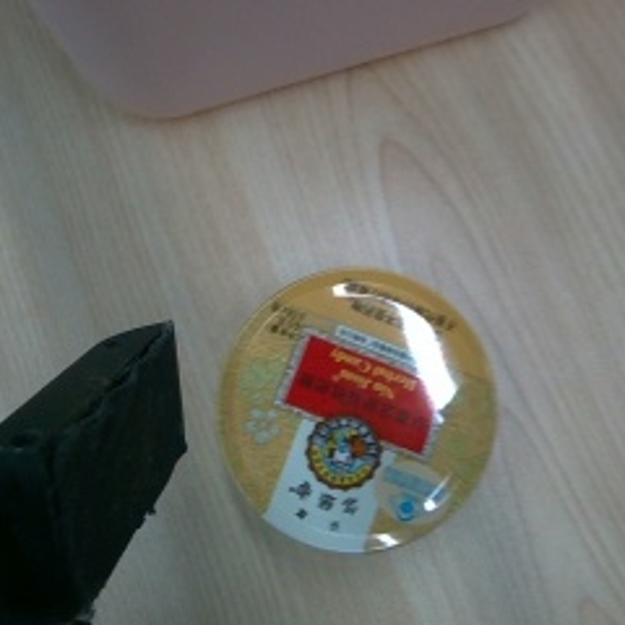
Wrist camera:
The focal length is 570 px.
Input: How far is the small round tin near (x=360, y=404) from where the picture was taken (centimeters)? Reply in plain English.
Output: That's 14.0 cm.
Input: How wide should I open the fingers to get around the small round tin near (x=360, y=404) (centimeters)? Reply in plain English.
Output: 6.8 cm wide.
